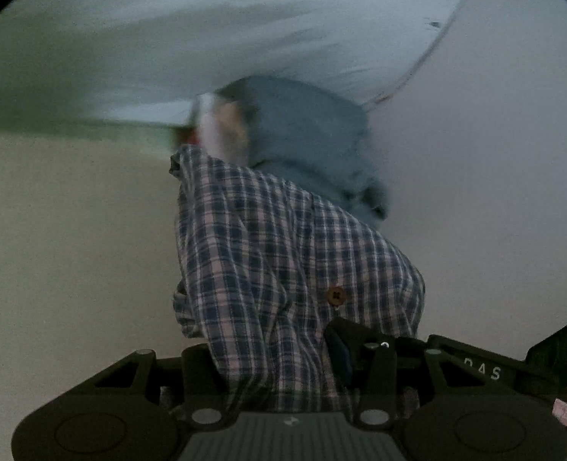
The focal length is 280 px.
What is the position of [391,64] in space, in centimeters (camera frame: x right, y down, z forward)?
(20.8, -33.9, 46.6)

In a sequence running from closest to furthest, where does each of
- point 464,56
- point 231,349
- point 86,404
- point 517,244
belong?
point 86,404
point 231,349
point 517,244
point 464,56

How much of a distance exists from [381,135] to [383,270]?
48.1 centimetres

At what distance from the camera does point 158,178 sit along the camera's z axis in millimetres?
355

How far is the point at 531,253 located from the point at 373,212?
0.280 meters

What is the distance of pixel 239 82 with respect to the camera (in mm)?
436

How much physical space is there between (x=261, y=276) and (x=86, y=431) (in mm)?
87

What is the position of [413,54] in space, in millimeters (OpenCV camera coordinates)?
(261, -375, 460)

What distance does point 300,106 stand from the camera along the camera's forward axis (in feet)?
1.327

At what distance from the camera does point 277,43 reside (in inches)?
14.82

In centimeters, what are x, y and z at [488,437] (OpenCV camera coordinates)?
(4.4, 4.3, 3.6)

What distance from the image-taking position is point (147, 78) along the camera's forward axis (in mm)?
366

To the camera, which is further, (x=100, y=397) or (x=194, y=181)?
(x=194, y=181)

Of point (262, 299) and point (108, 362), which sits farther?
point (108, 362)

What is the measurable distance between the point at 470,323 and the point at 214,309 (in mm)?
462

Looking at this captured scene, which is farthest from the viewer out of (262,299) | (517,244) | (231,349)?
(517,244)

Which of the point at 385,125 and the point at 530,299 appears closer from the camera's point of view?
the point at 530,299

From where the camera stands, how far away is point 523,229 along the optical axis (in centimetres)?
33.9

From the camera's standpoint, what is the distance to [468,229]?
41.3cm

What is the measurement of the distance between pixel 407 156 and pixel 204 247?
51.2 cm

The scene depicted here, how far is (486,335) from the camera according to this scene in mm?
356

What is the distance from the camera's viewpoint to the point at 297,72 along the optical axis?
1.442 feet

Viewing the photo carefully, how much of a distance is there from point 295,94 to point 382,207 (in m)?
0.225
